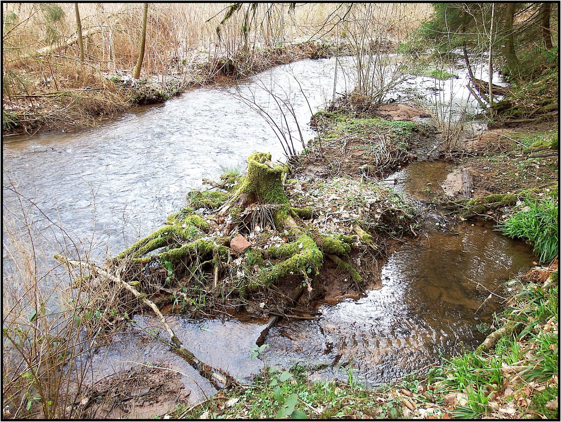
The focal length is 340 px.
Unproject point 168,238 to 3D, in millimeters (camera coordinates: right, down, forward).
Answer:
(-1582, 386, 4793)

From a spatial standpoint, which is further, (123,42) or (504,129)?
(123,42)

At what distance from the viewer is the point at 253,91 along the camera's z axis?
12.6m

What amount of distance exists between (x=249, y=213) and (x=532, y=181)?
5090 mm

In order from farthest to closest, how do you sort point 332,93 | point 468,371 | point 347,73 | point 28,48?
point 332,93, point 347,73, point 28,48, point 468,371

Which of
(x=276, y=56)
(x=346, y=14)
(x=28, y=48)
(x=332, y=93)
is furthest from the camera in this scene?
(x=276, y=56)

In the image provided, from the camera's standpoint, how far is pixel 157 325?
3.95 meters

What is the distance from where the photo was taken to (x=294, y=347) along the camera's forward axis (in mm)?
3688

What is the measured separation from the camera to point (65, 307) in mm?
3436

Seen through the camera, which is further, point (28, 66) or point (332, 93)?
point (332, 93)

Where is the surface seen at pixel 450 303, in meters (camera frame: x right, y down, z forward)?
(2.07, 1.13, 4.14)

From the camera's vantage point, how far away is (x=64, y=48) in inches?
408

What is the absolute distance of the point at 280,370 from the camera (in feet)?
11.0

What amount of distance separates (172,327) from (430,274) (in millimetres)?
3395

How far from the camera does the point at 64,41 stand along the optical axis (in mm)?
10367

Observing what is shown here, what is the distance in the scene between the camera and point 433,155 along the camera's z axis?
8.06 m

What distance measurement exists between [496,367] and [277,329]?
214cm

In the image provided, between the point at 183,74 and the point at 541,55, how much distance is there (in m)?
11.4

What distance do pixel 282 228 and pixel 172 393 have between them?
246 cm

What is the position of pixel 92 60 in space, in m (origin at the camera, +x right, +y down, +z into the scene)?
(-5.96, -4.78, 10.80)

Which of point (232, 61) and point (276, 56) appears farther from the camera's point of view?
point (276, 56)

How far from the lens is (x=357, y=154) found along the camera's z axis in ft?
26.5

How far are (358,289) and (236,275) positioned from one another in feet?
5.23
